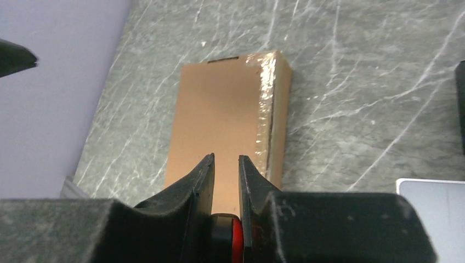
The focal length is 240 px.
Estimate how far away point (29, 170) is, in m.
0.599
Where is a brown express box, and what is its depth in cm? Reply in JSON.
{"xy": [231, 103], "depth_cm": 35.1}
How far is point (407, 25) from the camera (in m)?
0.309
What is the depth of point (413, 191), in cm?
25.8
